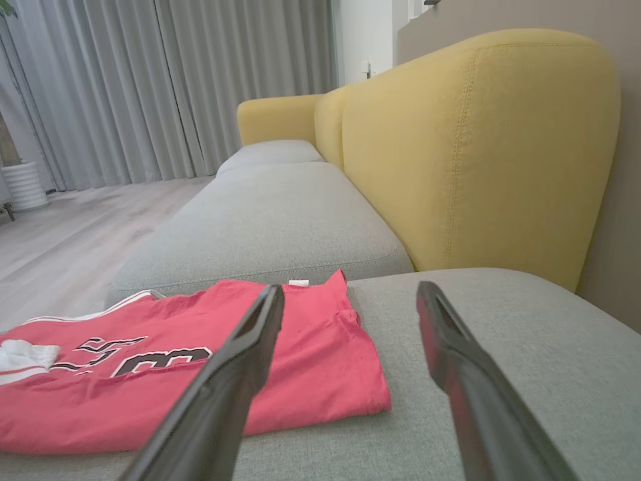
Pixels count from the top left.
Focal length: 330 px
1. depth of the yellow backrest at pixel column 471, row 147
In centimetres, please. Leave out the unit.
48.5
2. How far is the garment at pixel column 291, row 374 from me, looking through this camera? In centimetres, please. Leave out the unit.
24.3
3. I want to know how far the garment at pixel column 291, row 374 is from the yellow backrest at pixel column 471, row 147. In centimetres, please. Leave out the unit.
42.1
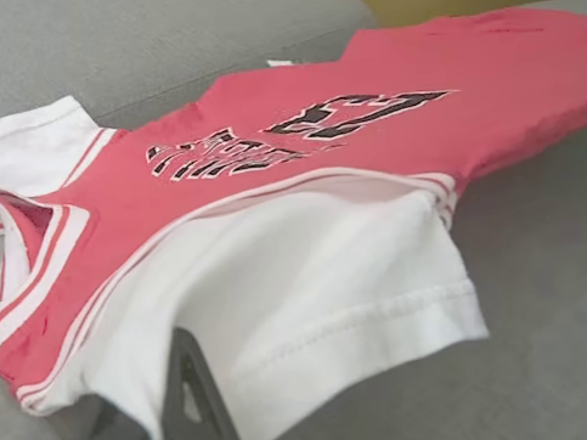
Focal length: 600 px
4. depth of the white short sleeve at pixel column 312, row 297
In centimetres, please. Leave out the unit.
13.2
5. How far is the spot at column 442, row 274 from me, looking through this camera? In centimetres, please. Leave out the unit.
15.5
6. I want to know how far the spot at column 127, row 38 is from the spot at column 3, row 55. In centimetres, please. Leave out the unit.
11.4
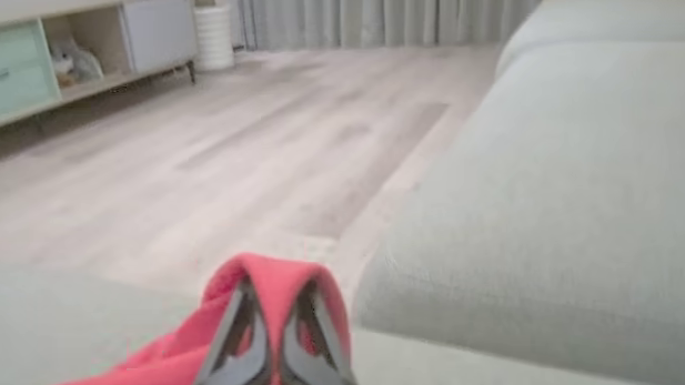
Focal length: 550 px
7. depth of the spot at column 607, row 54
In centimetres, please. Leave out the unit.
111.5
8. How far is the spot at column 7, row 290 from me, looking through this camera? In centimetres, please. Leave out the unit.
43.9
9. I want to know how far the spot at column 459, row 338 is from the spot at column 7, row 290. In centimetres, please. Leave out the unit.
39.3
